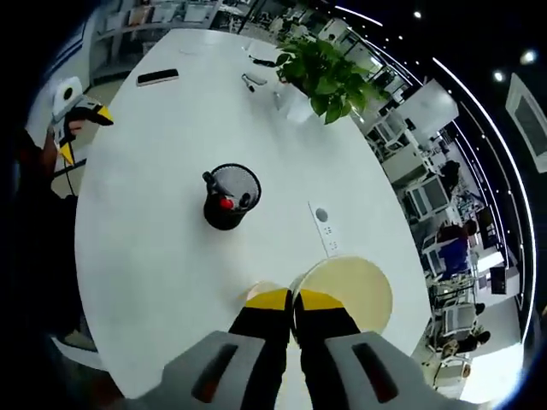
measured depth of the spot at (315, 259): 40.8 centimeters
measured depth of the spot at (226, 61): 62.2 centimeters
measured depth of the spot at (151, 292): 21.3 centimeters
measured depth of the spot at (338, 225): 49.3 centimeters
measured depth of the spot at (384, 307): 12.9 centimeters
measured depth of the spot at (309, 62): 39.5 centimeters
